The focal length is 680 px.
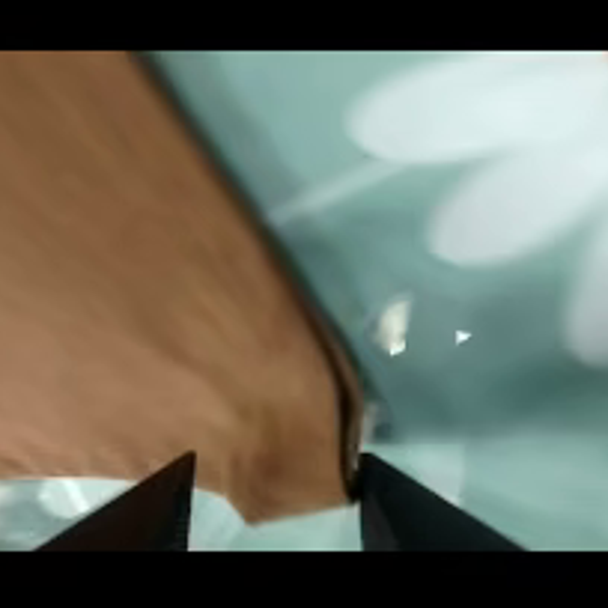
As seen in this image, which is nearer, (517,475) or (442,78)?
(442,78)

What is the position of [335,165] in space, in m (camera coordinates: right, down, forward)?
(0.006, -0.027, 0.136)

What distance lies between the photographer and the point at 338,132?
131 mm

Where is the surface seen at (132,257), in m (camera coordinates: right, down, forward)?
(-0.043, -0.012, 0.171)

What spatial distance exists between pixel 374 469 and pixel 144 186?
9.2 centimetres

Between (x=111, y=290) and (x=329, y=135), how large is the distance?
0.079 meters

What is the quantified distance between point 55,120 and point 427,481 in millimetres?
130

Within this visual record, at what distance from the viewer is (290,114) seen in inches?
5.23

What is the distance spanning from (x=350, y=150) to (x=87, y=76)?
0.058m

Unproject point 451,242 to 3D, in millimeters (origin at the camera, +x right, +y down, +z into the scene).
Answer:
(29, -12, 136)

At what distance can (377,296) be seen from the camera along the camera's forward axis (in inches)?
5.99

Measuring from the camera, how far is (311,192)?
5.59 inches

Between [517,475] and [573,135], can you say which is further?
[517,475]

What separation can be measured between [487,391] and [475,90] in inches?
2.73

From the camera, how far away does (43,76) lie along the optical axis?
0.147 meters

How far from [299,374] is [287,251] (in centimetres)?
3.5

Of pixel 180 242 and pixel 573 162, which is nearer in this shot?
pixel 573 162

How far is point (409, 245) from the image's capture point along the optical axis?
0.460ft

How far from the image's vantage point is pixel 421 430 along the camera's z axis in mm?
173

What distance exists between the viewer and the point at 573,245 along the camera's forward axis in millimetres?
125

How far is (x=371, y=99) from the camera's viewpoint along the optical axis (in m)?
0.124
